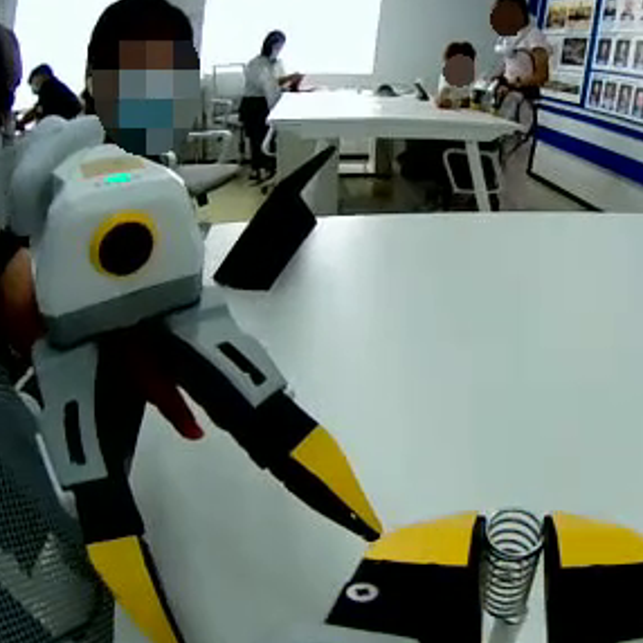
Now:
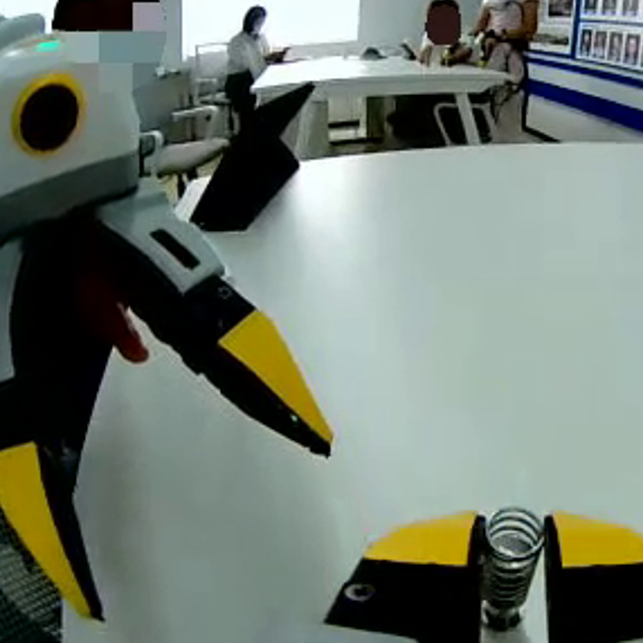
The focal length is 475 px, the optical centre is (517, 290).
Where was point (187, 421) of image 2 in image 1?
[226, 481]
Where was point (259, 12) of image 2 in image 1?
[278, 37]
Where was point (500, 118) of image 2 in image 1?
[507, 166]
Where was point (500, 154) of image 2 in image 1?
[507, 222]
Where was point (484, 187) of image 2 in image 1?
[492, 261]
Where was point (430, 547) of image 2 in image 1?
on the gripper
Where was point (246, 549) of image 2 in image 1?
[287, 598]
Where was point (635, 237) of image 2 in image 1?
[630, 321]
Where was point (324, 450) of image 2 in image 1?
[375, 537]
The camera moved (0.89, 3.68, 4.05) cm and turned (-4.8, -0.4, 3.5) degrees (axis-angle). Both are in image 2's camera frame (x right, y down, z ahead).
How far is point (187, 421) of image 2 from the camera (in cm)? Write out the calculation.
Same point in image 1: (226, 481)
Lens distortion: too large to triangulate
Depth by eye ≈ 20.6 cm
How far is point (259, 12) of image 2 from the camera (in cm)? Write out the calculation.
Same point in image 1: (278, 37)
Lens distortion: too large to triangulate
Depth by eye ≈ 303.5 cm
